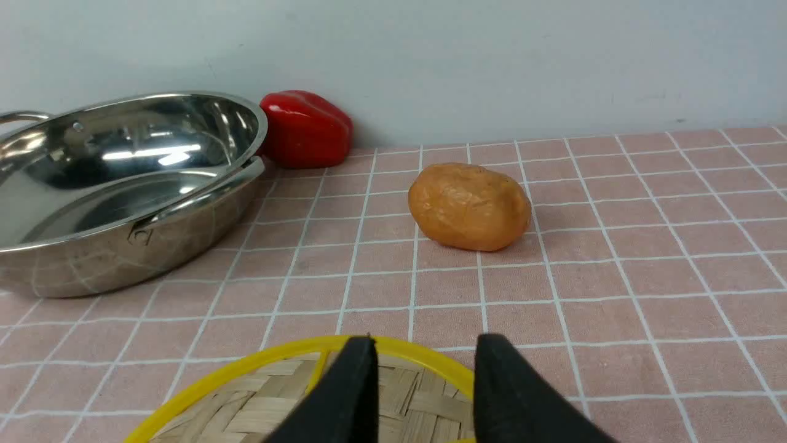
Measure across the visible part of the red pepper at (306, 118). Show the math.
Actual size ≈ 7.5 cm
Opposite edges: (306, 91), (306, 168)
Size in pixels = 168 - 91 = 77 px
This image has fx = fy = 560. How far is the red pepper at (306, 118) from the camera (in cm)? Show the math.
Distance from the camera = focal length × actual size / size in pixels = 560 × 7.5 / 77 = 54.5 cm
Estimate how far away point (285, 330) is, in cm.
36.9
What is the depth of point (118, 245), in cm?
38.5
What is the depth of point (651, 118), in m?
0.55
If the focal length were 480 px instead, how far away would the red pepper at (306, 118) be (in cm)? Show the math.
Distance from the camera = focal length × actual size / size in pixels = 480 × 7.5 / 77 = 46.8 cm
